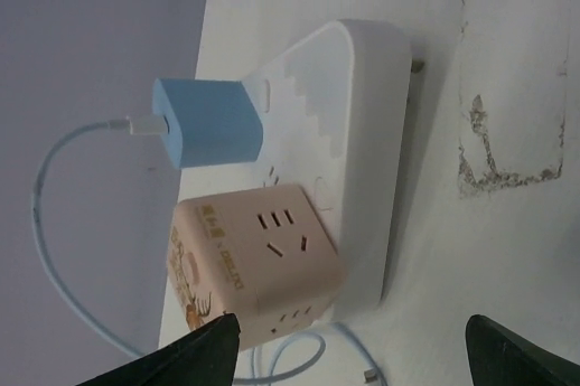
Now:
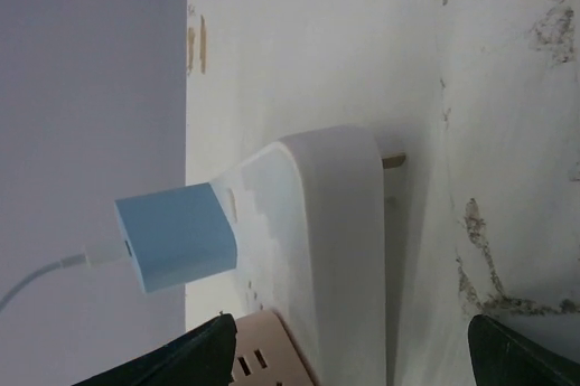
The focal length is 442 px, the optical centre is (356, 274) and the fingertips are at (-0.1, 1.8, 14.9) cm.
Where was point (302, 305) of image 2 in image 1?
[331, 173]
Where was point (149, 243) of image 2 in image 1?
[192, 120]
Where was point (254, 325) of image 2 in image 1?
[282, 193]
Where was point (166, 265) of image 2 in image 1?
[206, 143]
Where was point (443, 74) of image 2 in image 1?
out of view
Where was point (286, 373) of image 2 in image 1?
[309, 231]
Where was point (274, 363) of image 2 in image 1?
[300, 222]
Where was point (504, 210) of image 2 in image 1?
[503, 104]
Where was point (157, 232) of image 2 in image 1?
[199, 112]
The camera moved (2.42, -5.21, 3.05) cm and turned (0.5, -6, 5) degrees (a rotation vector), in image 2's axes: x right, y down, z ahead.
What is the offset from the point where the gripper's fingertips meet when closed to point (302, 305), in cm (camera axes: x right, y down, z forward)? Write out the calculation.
Match in image 1: (331, 173)
Lens distortion: small
With the camera's turn undone = (331, 173) rotated by (-0.5, 6, -5) degrees = (369, 178)
Disparity in y = 178 - 305 = -127 px
Pixels from centre = 178 - 274 = -96 px
Depth = (focal length × move down - pixels from centre × move ahead) / disparity = (442 × (-5.21) - (-96) × 3.05) / (-127) = (-2302.82 - (-292.8)) / (-127) = -2010.02 / (-127) = 15.8 cm
Right of the camera = (x - centre x) × depth / focal length = (302 - 356) × 15.8 / 442 = -1.9 cm
Down from the camera = (y - centre y) × depth / focal length = (305 - 274) × 15.8 / 442 = 1.1 cm
Offset = (right, down, depth) - fingertips = (-1.9, 1.1, 15.8) - (-0.1, 1.8, 14.9) = (-1.8, -0.7, 0.9) cm
Between the fingers? maybe
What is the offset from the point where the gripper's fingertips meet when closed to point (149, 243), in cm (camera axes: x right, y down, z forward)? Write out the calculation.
Match in image 1: (192, 120)
Lens distortion: small
With the camera's turn undone = (192, 120) rotated by (-0.5, 6, -5) degrees = (231, 142)
Disparity in y = 142 - 243 = -101 px
Pixels from centre = 142 - 274 = -132 px
Depth = (focal length × move down - pixels from centre × move ahead) / disparity = (442 × (-5.21) - (-132) × 3.05) / (-101) = (-2302.82 - (-402.6)) / (-101) = -1900.22 / (-101) = 18.8 cm
Right of the camera = (x - centre x) × depth / focal length = (149 - 356) × 18.8 / 442 = -8.8 cm
Down from the camera = (y - centre y) × depth / focal length = (243 - 274) × 18.8 / 442 = -1.3 cm
Offset = (right, down, depth) - fingertips = (-8.8, -1.3, 18.8) - (-0.1, 1.8, 14.9) = (-8.7, -3.1, 3.9) cm
Between the fingers? no
